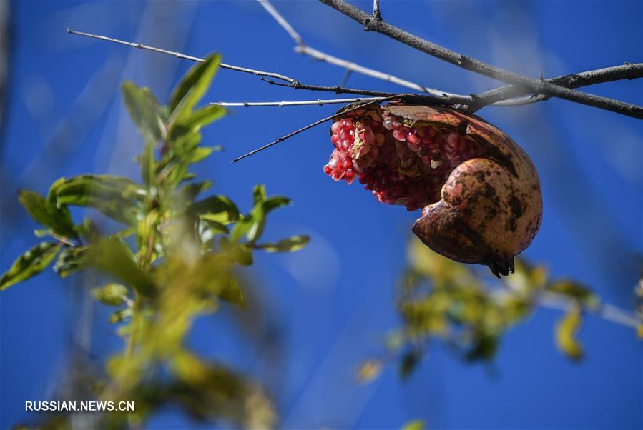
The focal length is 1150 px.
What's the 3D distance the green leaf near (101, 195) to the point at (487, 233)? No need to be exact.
That's roughly 0.18 m.
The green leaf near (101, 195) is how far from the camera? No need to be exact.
Looks like 0.52 m.
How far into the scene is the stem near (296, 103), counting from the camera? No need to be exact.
About 0.46 m from the camera.
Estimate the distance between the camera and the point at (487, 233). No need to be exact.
About 0.46 m.
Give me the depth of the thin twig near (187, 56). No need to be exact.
0.50 m.
